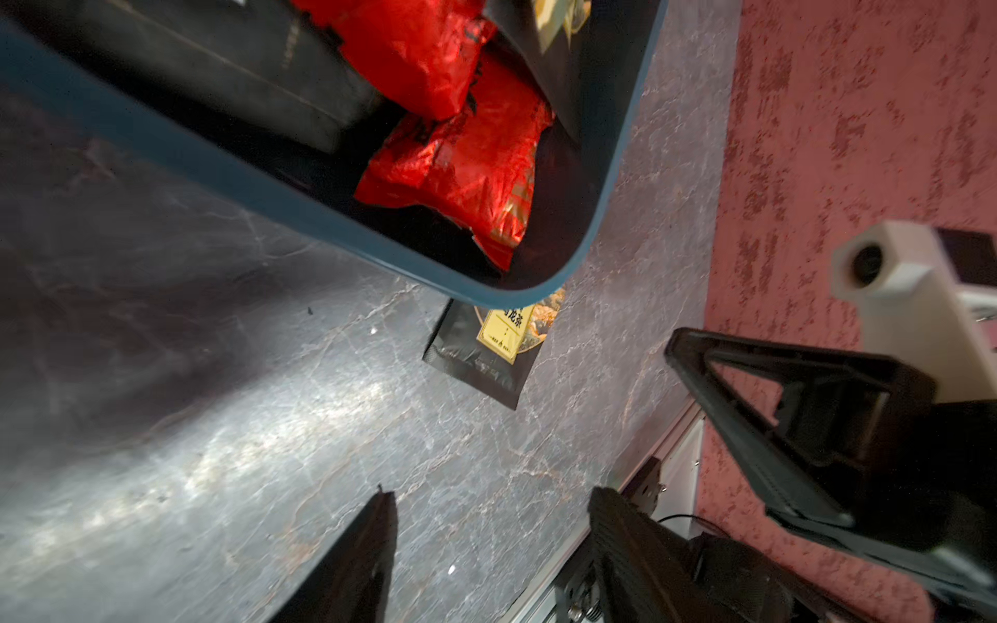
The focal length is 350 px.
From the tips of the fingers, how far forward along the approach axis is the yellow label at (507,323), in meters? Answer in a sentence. Along the tool axis, the yellow label at (507,323) sits beyond the tool tip by 0.107 meters.
